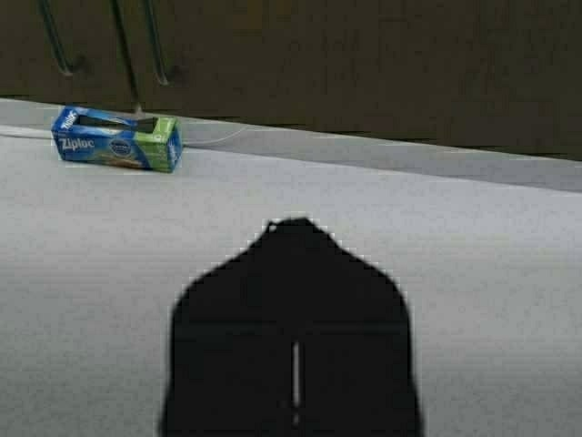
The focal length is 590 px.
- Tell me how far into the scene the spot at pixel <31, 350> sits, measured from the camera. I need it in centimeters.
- 65.3 centimeters
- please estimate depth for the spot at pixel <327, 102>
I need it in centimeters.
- 46.8 centimeters
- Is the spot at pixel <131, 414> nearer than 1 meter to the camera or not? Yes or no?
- Yes
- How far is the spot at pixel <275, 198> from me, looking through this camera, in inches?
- 32.9 inches
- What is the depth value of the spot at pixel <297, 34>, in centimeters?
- 43.2 centimeters
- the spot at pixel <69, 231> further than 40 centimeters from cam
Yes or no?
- Yes
